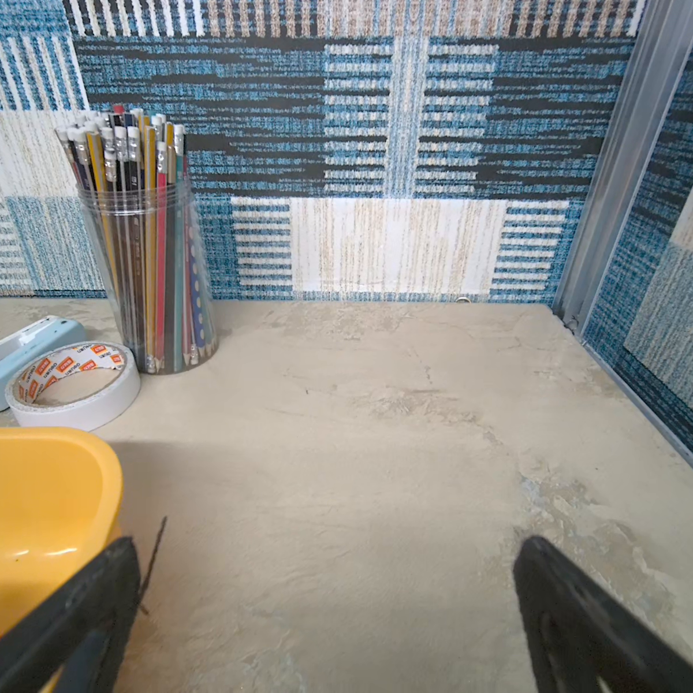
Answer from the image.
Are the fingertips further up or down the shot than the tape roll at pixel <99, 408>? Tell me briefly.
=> In the shot, the fingertips appear further down.
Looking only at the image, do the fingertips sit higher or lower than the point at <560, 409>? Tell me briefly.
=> In the image, the fingertips appear lower than the point at <560, 409>.
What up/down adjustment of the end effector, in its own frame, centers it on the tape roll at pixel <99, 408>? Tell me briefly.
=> The gripper should go 8.5 centimetres down.
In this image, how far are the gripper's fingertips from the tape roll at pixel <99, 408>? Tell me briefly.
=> It measures 26.7 centimetres.
